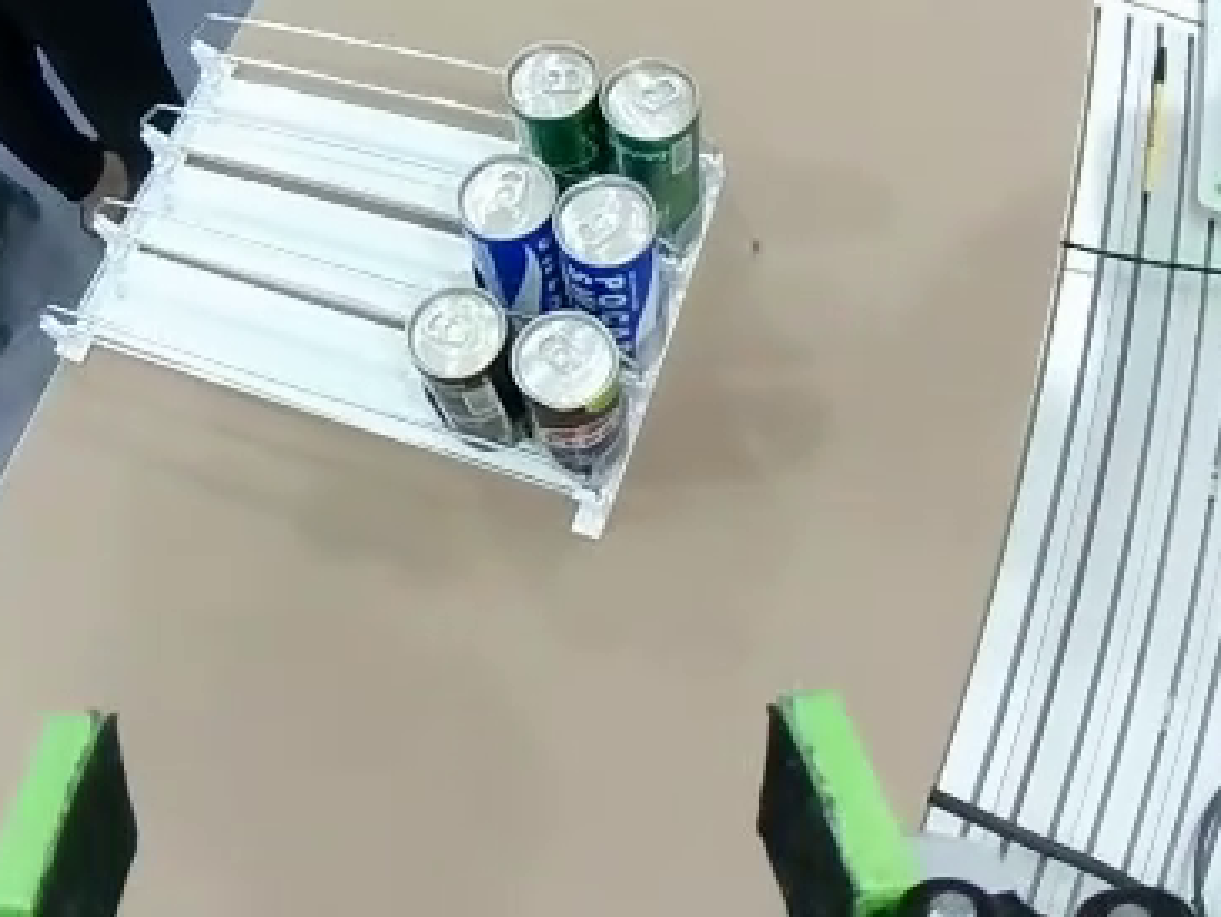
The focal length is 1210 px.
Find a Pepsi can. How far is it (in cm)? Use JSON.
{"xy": [506, 199], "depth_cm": 60.2}
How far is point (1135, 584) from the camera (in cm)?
71.8
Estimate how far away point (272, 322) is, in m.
0.754
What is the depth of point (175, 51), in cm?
205.9
